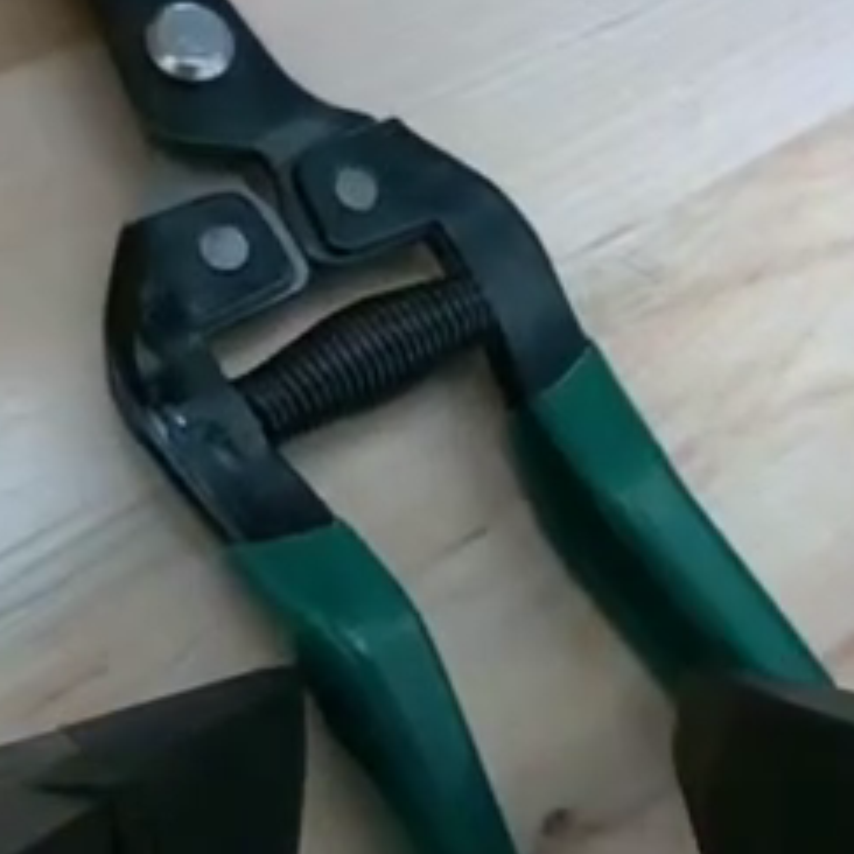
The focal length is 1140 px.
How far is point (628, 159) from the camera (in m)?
0.13
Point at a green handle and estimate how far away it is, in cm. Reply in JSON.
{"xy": [649, 554], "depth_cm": 11.5}
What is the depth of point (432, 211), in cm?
11.7
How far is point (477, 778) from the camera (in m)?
0.11
